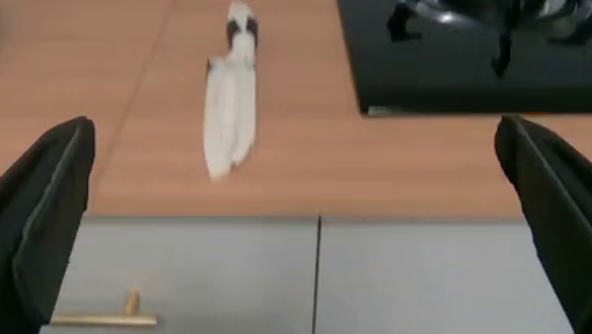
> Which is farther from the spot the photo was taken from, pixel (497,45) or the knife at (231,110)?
pixel (497,45)
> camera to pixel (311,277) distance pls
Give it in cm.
47.0
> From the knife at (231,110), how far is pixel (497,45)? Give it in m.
0.255
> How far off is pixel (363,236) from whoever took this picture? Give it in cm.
42.7
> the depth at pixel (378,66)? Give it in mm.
449
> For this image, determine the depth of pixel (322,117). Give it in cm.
40.1
